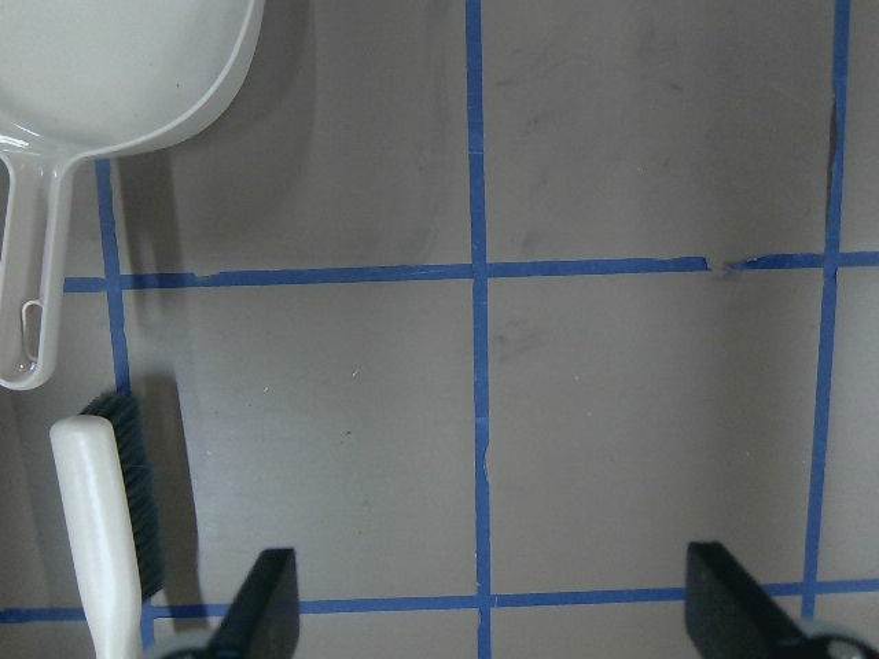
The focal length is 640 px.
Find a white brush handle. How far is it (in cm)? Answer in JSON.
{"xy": [84, 442], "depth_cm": 38.6}
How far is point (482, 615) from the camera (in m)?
0.468
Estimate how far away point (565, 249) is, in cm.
42.9
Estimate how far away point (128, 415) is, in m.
0.425
